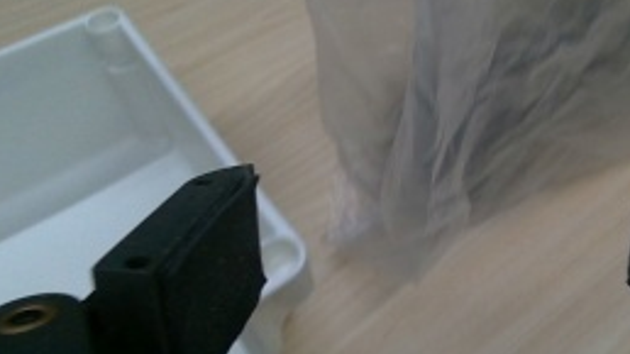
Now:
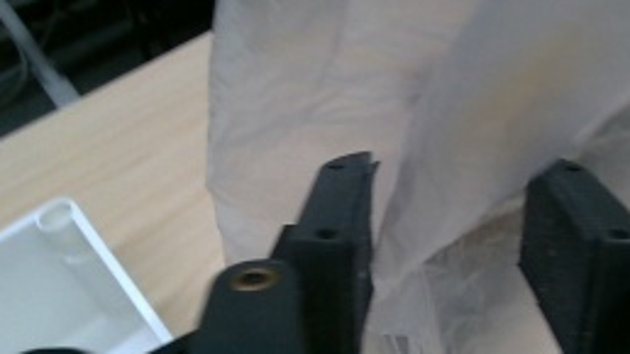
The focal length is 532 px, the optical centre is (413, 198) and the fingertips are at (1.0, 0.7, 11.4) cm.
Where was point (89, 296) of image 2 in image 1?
[124, 113]
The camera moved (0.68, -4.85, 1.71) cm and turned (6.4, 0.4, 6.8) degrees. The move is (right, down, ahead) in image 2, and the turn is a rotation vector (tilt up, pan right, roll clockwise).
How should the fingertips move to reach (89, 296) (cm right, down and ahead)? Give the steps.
Same point in image 1: (124, 113)
Lens distortion: small
With the camera's turn undone = (124, 113) rotated by (-6.4, -0.4, -6.8) degrees = (117, 208)
Shift in y = 208 - 296 = -88 px
Pixels from centre = 208 - 198 = 10 px
Depth = (focal length · move down - pixels from centre · move ahead) / shift = (532 · (-4.85) - 10 · 1.71) / (-88) = (-2580.2 - 17.1) / (-88) = -2597.3 / (-88) = 29.5 cm
Right of the camera = (x - centre x) · depth / focal length = (89 - 413) · 29.5 / 532 = -18.0 cm
Down from the camera = (y - centre y) · depth / focal length = (296 - 198) · 29.5 / 532 = 5.4 cm
Offset = (right, down, depth) - fingertips = (-18.0, 5.4, 29.5) - (1.0, 0.7, 11.4) = (-19.0, 4.7, 18.1) cm
Between the fingers? no
